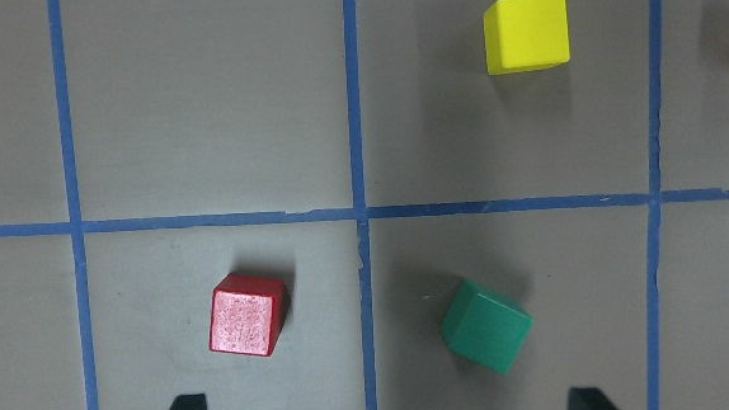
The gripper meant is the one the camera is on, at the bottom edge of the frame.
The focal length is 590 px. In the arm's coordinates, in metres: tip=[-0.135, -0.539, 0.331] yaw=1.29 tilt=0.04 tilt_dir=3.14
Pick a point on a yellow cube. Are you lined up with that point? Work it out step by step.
Yellow cube: at (525, 28)
Spot straight below the gripper: (360, 233)
Error right in the picture ≈ 0.122 m
Error up in the picture ≈ 0.156 m
Picture right, in the arm's axes = (cos(yaw), sin(yaw)) = (cos(1.29), sin(1.29)) = (0.277, 0.961)
Picture up, in the arm's axes = (-sin(yaw), cos(yaw)) = (-0.961, 0.277)
Move = error right × picture right + error up × picture up = 0.122 × (0.277, 0.961) + 0.156 × (-0.961, 0.277) = (-0.116, 0.160) m
New position = tip + move = (-0.135, -0.539) + (-0.116, 0.160) = (-0.251, -0.379) m
Distance to move = √((-0.116)² + 0.160²) = 0.198 m
Lined up (within 0.02 m)? 0.198 ≥ 0.02, so no
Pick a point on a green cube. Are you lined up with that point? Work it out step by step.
Green cube: at (484, 326)
Spot straight below the gripper: (360, 233)
Error right in the picture ≈ 0.092 m
Error up in the picture ≈ -0.066 m
Picture right, in the arm's axes = (cos(yaw), sin(yaw)) = (cos(1.29), sin(1.29)) = (0.277, 0.961)
Picture up, in the arm's axes = (-sin(yaw), cos(yaw)) = (-0.961, 0.277)
Move = error right × picture right + error up × picture up = 0.092 × (0.277, 0.961) + (-0.066) × (-0.961, 0.277) = (0.089, 0.070) m
New position = tip + move = (-0.135, -0.539) + (0.089, 0.070) = (-0.046, -0.469) m
Distance to move = √(0.089² + 0.070²) = 0.113 m
Lined up (within 0.02 m)? 0.113 ≥ 0.02, so no
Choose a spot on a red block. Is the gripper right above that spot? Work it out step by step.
Red block: at (248, 304)
Spot straight below the gripper: (360, 233)
Error right in the picture ≈ -0.087 m
Error up in the picture ≈ -0.045 m
Picture right, in the arm's axes = (cos(yaw), sin(yaw)) = (cos(1.29), sin(1.29)) = (0.277, 0.961)
Picture up, in the arm's axes = (-sin(yaw), cos(yaw)) = (-0.961, 0.277)
Move = error right × picture right + error up × picture up = -0.087 × (0.277, 0.961) + (-0.045) × (-0.961, 0.277) = (0.019, -0.096) m
New position = tip + move = (-0.135, -0.539) + (0.019, -0.096) = (-0.116, -0.635) m
Distance to move = √(0.019² + (-0.096)²) = 0.098 m
Lined up (within 0.02 m)? 0.098 ≥ 0.02, so no
